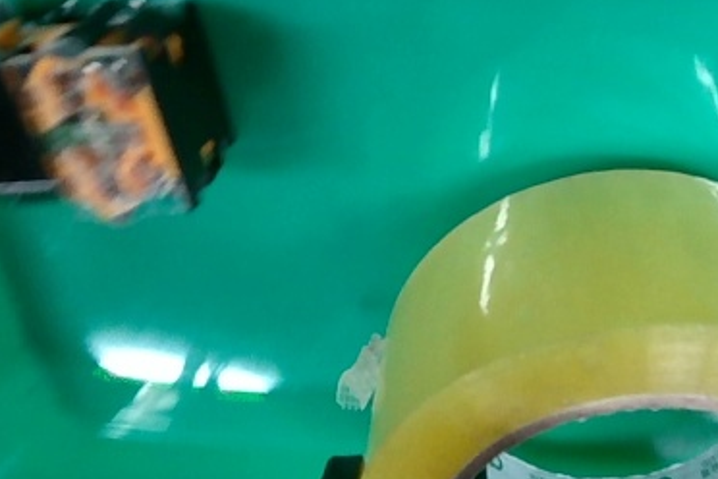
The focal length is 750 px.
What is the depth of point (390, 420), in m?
0.12
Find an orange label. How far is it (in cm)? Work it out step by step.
Location: (99, 122)
Edges: (72, 59), (125, 216)
Size in pixels = √((125 − 72)² + (216 − 59)²) = 166 px
Actual size ≈ 3.0 cm
Depth = focal length × actual size ÷ size in pixels = 750 × 3.0 ÷ 166 = 13.6 cm
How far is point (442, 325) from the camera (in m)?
0.13
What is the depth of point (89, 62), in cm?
12.4
